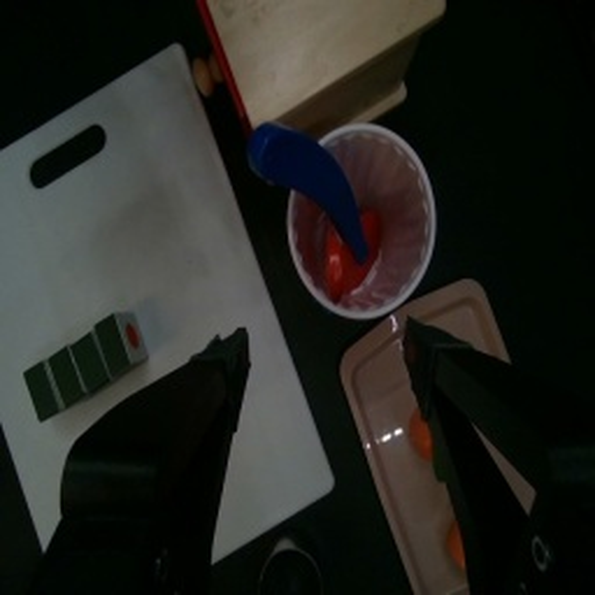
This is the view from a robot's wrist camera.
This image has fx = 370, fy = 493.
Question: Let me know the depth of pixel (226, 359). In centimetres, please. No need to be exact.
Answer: 12 cm.

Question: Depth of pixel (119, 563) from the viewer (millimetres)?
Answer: 67 mm.

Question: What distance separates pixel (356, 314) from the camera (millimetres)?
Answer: 233 mm.

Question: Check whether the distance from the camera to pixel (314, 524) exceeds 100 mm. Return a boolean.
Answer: True

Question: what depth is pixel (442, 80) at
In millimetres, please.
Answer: 367 mm.

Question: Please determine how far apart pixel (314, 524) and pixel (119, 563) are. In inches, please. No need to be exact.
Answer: 12 in.

